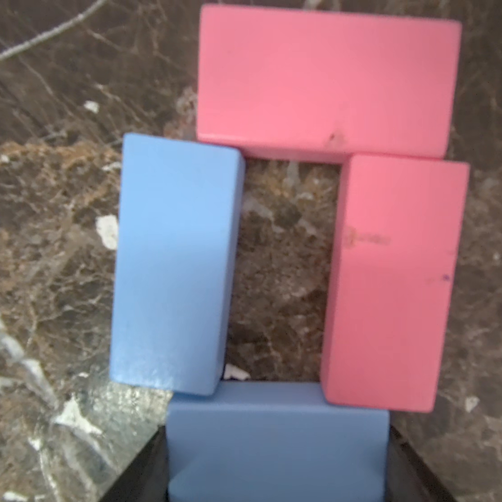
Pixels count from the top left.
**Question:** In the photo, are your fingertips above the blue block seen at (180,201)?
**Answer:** No.

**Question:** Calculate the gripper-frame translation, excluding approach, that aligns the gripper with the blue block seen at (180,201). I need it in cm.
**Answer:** Left 2.4cm and up 6.9cm.

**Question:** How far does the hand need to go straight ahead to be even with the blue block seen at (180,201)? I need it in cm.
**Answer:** 1.2cm.

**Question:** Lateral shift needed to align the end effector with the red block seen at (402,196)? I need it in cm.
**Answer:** Right 3.0cm.

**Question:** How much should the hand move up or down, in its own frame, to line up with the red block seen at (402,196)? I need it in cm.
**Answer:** Up 7.0cm.

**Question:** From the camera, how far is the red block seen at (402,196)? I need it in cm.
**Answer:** 7.4cm.

